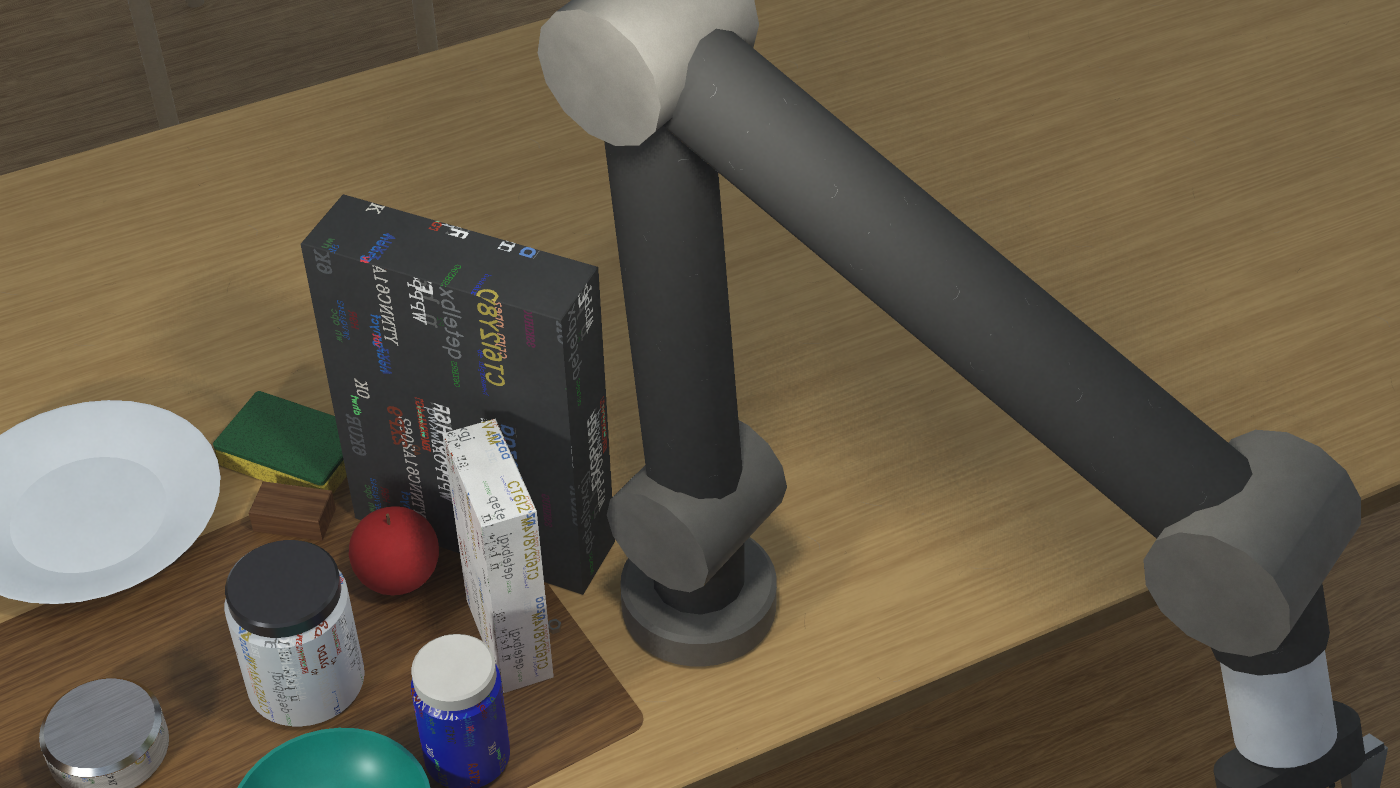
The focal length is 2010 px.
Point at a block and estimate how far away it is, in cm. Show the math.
Pixel: (292, 511)
Edge pixels: (252, 505), (332, 516)
Apparent size = sqrt((332 - 252)^2 + (516 - 505)^2) = 81 px
Actual size ≈ 6.4 cm
Depth = focal length * actual size / apparent size = 2010 * 6.4 / 81 = 158.8 cm
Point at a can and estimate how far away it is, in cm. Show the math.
Pixel: (104, 735)
Edge pixels: (40, 732), (168, 732)
Apparent size = 168 - 40 = 128 px
Actual size ≈ 8.9 cm
Depth = focal length * actual size / apparent size = 2010 * 8.9 / 128 = 139.8 cm
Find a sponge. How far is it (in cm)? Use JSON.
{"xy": [283, 444], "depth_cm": 162.1}
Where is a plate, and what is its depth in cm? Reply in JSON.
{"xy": [99, 499], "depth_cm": 161.1}
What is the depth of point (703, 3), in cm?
115.3
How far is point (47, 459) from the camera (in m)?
1.637
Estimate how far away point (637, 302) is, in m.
1.287
